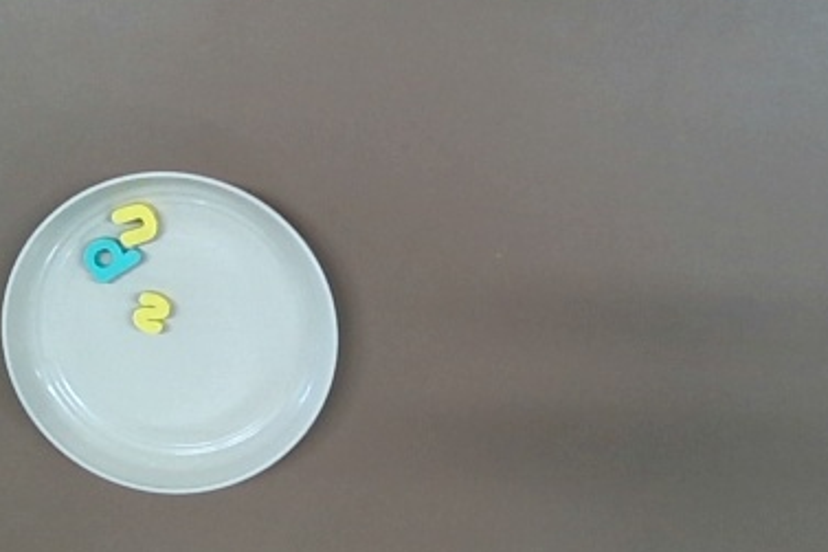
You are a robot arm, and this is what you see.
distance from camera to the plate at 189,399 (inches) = 21.0
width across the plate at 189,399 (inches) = 7.8
